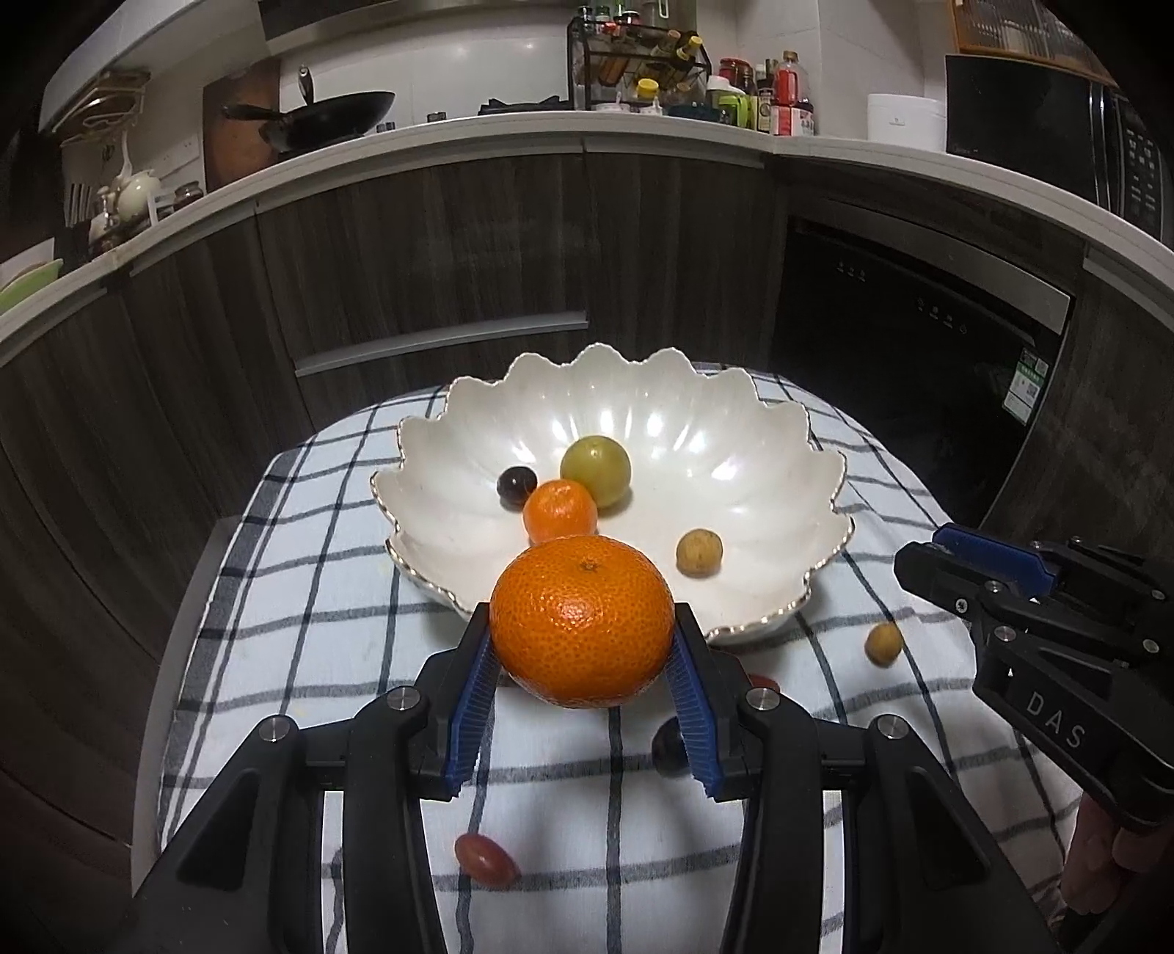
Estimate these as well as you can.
<question>Which way should the gripper drift, right or left, to bump into the checked cloth at [312, 624]?</question>
<answer>Left</answer>
<question>Of the two sideways gaps around the checked cloth at [312, 624], is the gap to the left border the smaller one?</question>
<answer>Yes</answer>
